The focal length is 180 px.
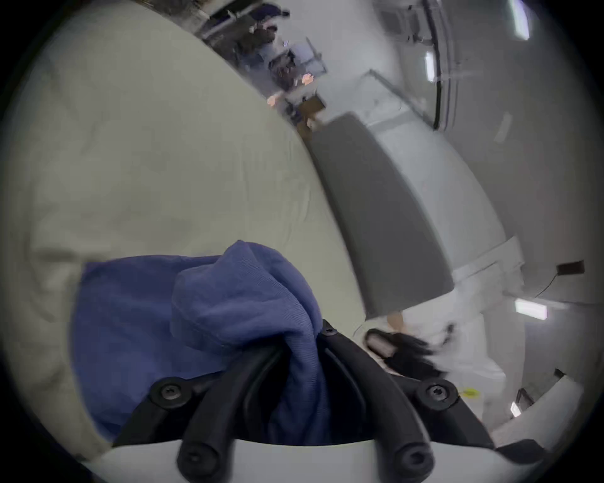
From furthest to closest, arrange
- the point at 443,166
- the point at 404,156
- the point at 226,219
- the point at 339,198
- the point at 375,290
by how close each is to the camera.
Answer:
the point at 404,156, the point at 443,166, the point at 339,198, the point at 375,290, the point at 226,219

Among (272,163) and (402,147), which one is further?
(402,147)

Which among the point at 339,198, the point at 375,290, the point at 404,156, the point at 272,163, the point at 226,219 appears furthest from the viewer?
the point at 404,156

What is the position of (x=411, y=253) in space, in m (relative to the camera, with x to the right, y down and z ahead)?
(0.548, 0.057, 0.794)

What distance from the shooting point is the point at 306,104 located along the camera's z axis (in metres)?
4.35

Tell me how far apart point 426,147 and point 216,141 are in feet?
26.97

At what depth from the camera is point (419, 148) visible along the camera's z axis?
5.68 m

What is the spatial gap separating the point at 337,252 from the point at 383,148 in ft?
2.47

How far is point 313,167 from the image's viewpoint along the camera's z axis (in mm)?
1224

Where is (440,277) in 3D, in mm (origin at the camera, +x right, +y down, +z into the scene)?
(672, 173, 694)

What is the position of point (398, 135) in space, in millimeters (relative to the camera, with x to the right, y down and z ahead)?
(4228, -4684, 6250)

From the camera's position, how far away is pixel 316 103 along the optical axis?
4347mm

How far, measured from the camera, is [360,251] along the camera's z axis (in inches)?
36.66

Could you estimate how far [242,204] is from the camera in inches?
14.88

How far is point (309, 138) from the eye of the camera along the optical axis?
1300mm

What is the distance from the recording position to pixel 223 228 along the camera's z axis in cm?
30.2

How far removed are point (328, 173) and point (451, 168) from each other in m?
7.14

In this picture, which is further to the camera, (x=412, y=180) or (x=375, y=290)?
(x=412, y=180)

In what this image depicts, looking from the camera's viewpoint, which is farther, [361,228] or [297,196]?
[361,228]

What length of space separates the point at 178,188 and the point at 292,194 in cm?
45.4

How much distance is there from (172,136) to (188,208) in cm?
16.9

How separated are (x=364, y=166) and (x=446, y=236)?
6021 millimetres

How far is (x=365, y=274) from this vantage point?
89.5 cm
